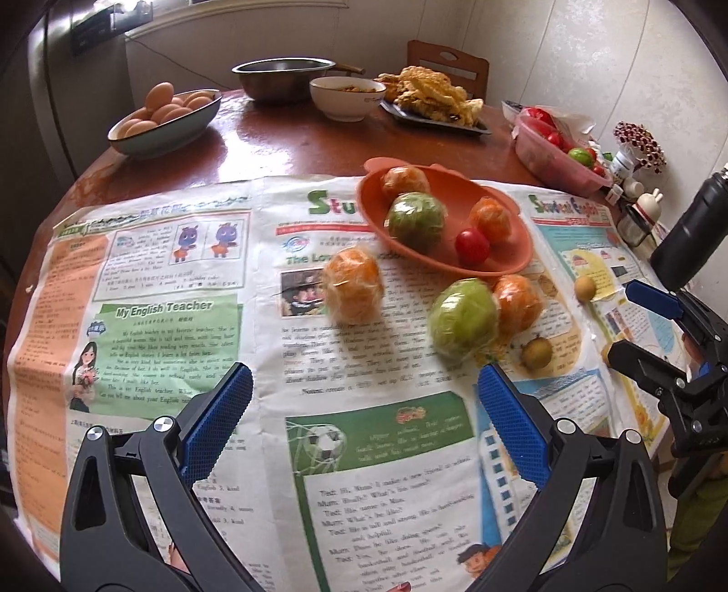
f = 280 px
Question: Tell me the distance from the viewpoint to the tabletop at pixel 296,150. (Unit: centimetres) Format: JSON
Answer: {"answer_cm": 29.5}

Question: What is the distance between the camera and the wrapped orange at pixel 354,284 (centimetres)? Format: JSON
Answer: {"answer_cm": 14.7}

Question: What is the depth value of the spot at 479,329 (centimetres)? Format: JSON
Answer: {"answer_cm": 14.6}

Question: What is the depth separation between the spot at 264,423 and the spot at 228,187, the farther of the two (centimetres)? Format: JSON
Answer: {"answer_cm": 9.8}

